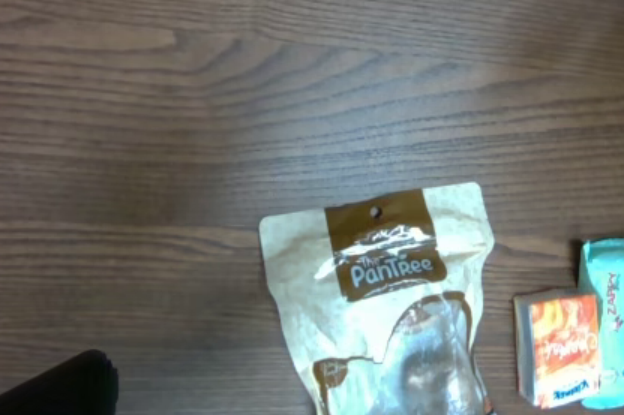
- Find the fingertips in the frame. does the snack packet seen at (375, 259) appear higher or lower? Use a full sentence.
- The snack packet seen at (375, 259) is higher in the frame.
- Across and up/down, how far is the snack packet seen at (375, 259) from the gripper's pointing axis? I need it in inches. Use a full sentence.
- It's 0.3 inches right and 3.7 inches down in the gripper's frame.
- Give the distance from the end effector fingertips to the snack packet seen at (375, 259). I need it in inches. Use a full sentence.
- From the end effector fingertips to the snack packet seen at (375, 259) it is 8.5 inches.
